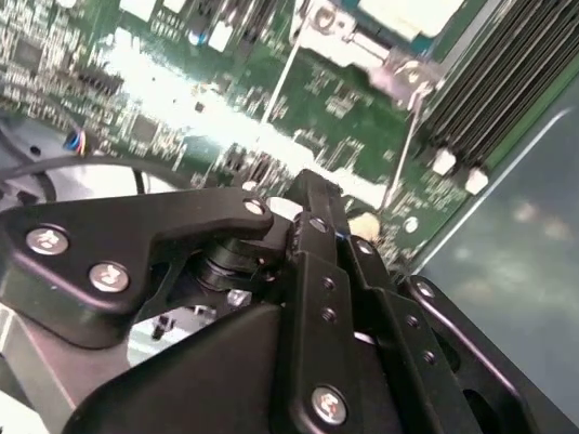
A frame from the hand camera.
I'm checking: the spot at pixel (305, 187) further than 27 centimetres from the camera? no
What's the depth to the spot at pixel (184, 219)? 9.4 centimetres
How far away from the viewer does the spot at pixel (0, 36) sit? 18.8 centimetres
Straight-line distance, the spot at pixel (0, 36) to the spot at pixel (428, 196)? 21.9 centimetres
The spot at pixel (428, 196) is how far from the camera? 23.1 centimetres
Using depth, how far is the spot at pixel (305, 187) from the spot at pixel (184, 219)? 6.4 centimetres
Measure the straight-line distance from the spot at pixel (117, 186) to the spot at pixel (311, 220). 15.6 centimetres
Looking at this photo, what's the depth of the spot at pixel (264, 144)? 21.5 centimetres
